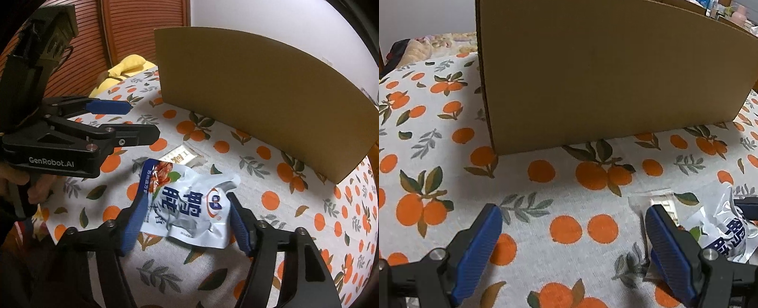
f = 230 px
Q1. Quick one: depth of the big brown cardboard box @ [614, 67]?
A. 14 cm B. 27 cm
A1. A. 14 cm

Q2. Distance of the bed cover @ [540, 272] from the lens?
A. 7 cm B. 20 cm C. 12 cm D. 32 cm
A2. C. 12 cm

Q3. distance from camera to pixel [382, 98]?
A. 12 cm B. 22 cm
A3. B. 22 cm

Q4. What's the range from the camera to pixel [495, 163]?
A. 17 cm B. 8 cm
A4. A. 17 cm

Q5. Please compute the straight-line distance between the bed cover @ [540, 272] and pixel [723, 85].
A. 24 cm B. 141 cm C. 43 cm D. 78 cm
A5. A. 24 cm

Q6. camera to pixel [638, 94] distance pls
A. 25 cm B. 17 cm
A6. B. 17 cm

